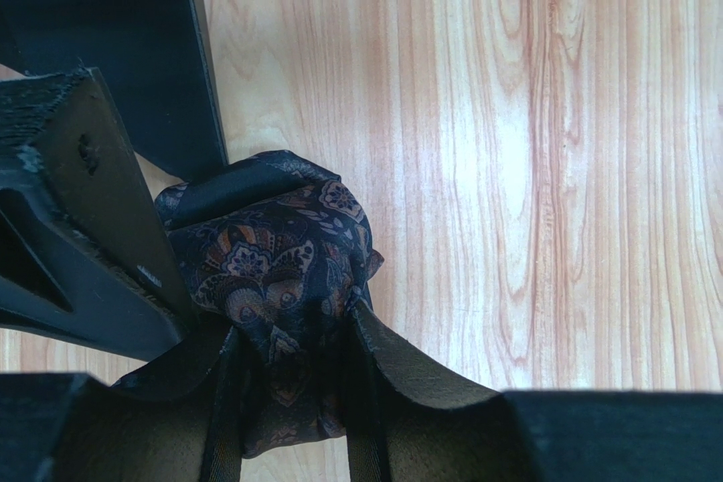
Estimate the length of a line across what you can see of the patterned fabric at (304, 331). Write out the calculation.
Physical size ≈ 9.1 cm
Edges: (245, 161), (340, 435)
Apparent size = √((340 - 245)² + (435 - 161)²) = 290 px
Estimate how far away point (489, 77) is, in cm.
16.2
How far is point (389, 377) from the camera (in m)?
0.08
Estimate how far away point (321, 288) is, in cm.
11.6
